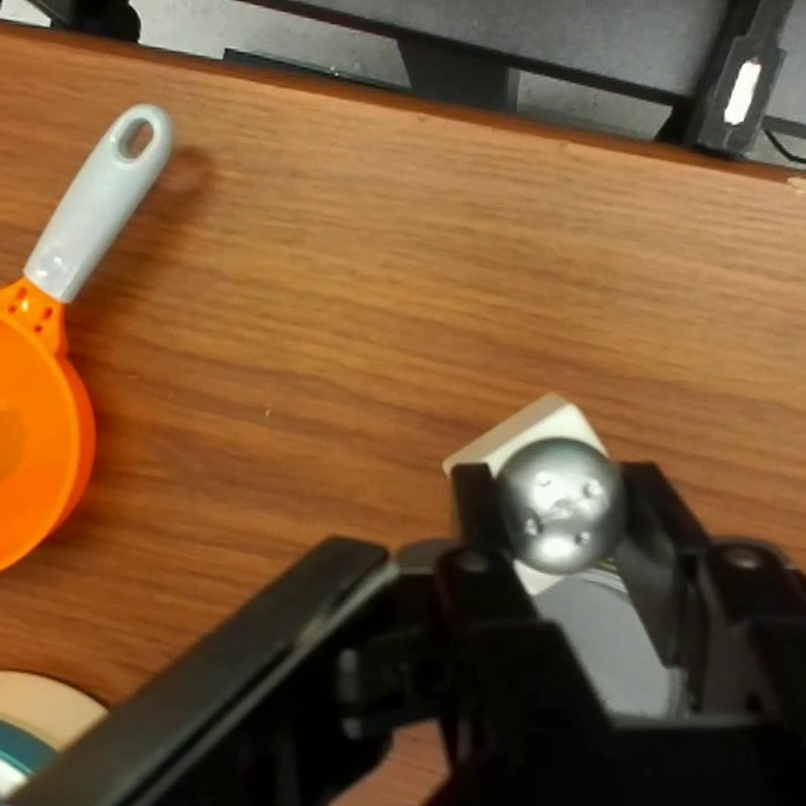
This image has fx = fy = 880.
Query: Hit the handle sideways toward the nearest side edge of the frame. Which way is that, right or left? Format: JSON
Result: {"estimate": "left"}
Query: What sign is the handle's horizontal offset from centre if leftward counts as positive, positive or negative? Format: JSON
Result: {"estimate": "positive"}
